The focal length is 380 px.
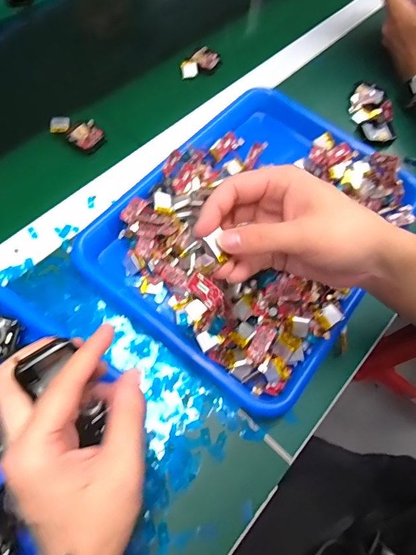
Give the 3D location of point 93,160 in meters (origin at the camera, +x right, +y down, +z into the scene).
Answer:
(-0.153, -0.157, 0.509)

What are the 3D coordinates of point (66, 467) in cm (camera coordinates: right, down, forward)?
(-7.4, 10.0, 19.9)

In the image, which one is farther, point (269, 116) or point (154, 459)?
point (269, 116)

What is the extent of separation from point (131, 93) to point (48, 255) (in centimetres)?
24.6

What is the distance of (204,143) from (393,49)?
314 mm

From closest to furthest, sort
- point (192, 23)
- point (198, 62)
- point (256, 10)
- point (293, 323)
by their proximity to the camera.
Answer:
point (293, 323)
point (198, 62)
point (256, 10)
point (192, 23)

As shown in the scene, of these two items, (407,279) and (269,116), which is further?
(269,116)

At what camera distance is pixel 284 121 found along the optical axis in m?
0.47

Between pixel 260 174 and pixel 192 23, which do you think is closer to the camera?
pixel 260 174

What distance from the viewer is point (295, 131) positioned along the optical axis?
46.8 centimetres

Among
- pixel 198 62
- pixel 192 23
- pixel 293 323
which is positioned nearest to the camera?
pixel 293 323

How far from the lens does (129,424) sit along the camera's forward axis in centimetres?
22.4

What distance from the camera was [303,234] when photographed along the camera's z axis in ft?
0.79

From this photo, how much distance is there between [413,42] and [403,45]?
1.5 cm

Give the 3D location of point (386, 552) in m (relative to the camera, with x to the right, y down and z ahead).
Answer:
(0.177, 0.272, 0.375)

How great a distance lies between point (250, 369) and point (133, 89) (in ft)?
1.25

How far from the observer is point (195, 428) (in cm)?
32.8

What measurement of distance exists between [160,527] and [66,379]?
162 mm

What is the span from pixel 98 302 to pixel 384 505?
36.7 cm

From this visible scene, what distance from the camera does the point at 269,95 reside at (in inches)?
18.26

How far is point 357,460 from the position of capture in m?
0.54

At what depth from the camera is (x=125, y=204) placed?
383 millimetres

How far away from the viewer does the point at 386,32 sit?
0.52 m
